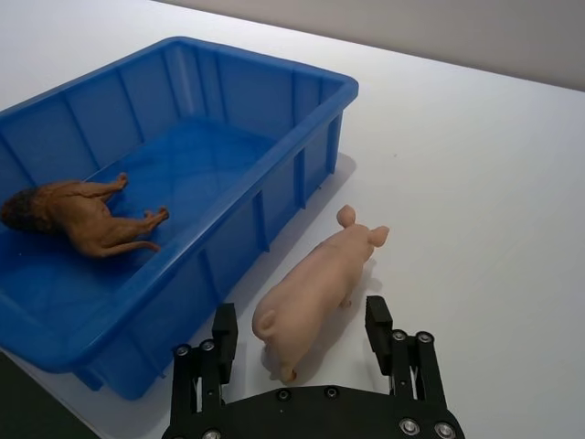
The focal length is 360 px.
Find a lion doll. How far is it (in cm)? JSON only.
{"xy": [83, 216], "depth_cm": 21.3}
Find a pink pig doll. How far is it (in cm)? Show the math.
Position in the image: (316, 282)
Opposite edges: (290, 270), (338, 307)
Apparent span = √((338 − 290)² + (307 − 270)²) = 61 px
True span ≈ 3.1 cm
Distance from the camera = focal length × true span / apparent span = 360 × 3.1 / 61 = 18.3 cm
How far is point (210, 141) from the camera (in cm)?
32.2
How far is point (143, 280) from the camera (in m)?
0.14
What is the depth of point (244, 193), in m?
0.18
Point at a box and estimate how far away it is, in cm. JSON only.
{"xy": [265, 216], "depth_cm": 21.7}
